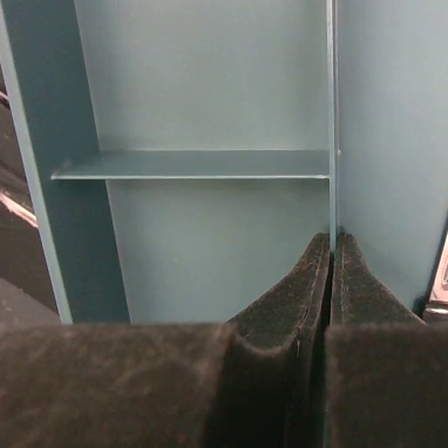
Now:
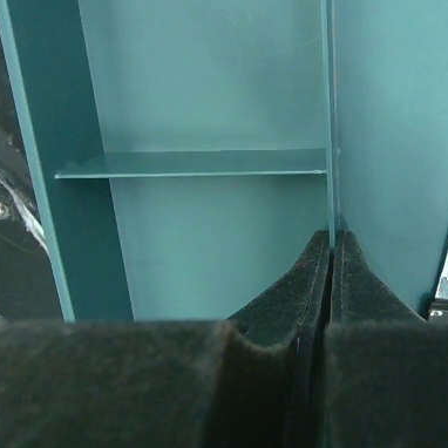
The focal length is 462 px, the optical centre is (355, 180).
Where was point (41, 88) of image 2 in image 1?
moved
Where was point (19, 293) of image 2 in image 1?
[21, 263]
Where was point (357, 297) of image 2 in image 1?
on the gripper
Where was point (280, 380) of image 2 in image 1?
on the gripper
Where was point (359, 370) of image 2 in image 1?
on the gripper
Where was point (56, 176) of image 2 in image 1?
moved
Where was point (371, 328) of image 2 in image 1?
on the gripper
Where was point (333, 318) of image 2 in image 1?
on the gripper
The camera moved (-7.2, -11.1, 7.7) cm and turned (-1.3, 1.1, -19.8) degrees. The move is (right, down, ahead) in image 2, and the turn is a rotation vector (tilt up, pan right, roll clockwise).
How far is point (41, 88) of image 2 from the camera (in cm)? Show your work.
In image 1: it moved, so can't triangulate
Estimated depth ≈ 11.6 cm
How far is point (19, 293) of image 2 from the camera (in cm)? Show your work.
In image 1: (21, 263)
Lens distortion: too large to triangulate
Estimated depth ≈ 29.2 cm
